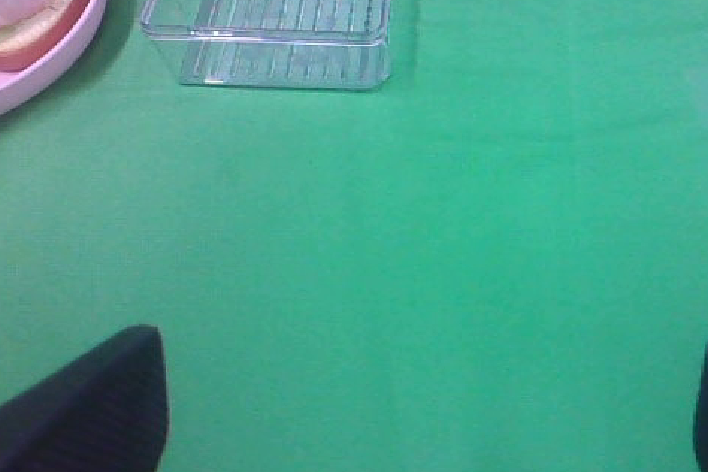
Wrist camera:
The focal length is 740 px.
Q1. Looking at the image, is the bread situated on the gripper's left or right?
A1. Left.

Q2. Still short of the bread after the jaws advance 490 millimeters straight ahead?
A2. No.

